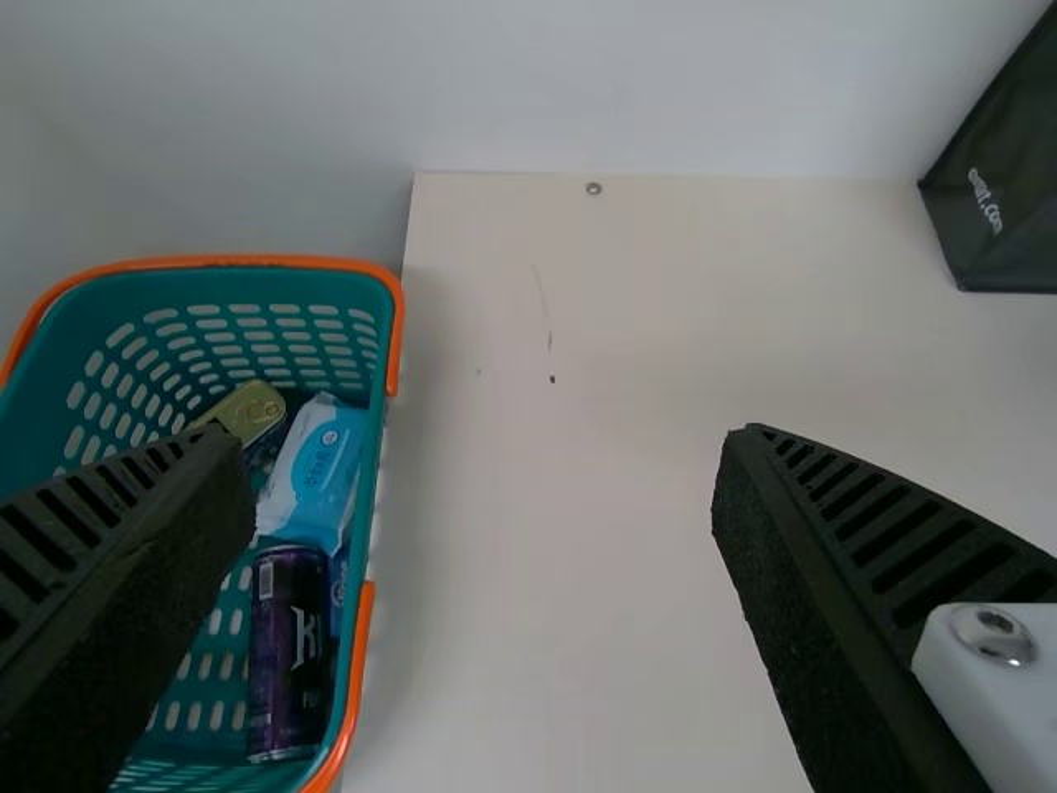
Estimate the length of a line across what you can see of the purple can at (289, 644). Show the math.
True span ≈ 15.4 cm
Endpoints: (289, 546), (289, 757)
Apparent span = 757 - 546 = 211 px
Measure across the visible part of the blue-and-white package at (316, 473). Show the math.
True span ≈ 12.9 cm
Endpoints: (293, 540), (341, 403)
Apparent span = √((341 - 293)² + (540 - 403)²) = 145 px
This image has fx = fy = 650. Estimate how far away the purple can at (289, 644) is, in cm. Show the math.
Distance = focal length · true span / apparent span = 650 · 15.4 / 211 = 47.4 cm
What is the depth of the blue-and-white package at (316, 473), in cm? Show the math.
Distance = focal length · true span / apparent span = 650 · 12.9 / 145 = 57.8 cm
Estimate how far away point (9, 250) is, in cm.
54.3
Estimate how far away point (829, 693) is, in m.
0.074
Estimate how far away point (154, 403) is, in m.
0.567
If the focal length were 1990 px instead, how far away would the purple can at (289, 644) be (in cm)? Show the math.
Distance = focal length · true span / apparent span = 1990 · 15.4 / 211 = 145.2 cm
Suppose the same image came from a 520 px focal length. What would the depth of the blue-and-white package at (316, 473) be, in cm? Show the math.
Distance = focal length · true span / apparent span = 520 · 12.9 / 145 = 46.3 cm
